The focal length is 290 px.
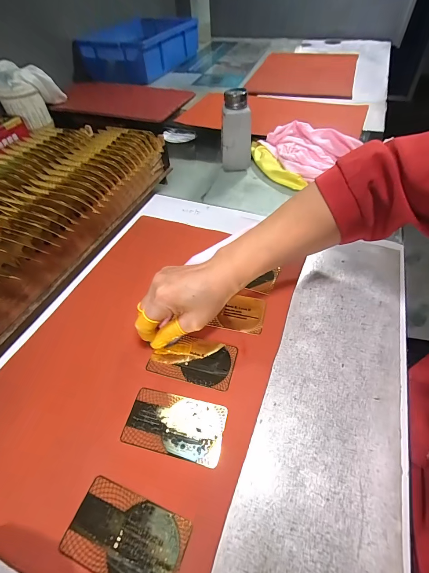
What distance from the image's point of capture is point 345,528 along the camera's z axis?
0.209 m

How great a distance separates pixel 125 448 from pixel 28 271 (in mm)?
218

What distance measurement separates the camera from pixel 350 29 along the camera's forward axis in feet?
4.708

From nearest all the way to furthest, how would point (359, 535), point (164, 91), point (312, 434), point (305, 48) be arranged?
point (359, 535) < point (312, 434) < point (164, 91) < point (305, 48)

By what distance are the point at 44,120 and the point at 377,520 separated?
983 mm

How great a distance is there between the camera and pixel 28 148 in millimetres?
438

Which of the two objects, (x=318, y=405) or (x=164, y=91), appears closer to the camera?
(x=318, y=405)

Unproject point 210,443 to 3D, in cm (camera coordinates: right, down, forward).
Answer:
(-0.3, 13.4, 24.3)

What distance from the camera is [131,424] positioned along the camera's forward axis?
0.837ft

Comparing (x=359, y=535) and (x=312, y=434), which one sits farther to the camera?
(x=312, y=434)

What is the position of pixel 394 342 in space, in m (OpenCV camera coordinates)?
(0.192, 0.060, 0.304)

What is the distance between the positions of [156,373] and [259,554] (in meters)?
0.160

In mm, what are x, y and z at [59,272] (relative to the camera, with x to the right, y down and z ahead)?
(-197, -18, 363)

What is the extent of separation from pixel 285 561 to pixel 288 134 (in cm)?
62.5

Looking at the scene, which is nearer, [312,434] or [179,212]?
[312,434]

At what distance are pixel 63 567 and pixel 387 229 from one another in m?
0.393

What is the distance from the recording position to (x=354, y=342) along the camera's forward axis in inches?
12.08

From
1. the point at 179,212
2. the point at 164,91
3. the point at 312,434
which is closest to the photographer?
the point at 312,434

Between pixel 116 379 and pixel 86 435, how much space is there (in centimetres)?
5.2

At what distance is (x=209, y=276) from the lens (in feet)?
0.916

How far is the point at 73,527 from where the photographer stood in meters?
0.210

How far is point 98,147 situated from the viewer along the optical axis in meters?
0.424

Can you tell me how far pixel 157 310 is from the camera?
0.878 ft
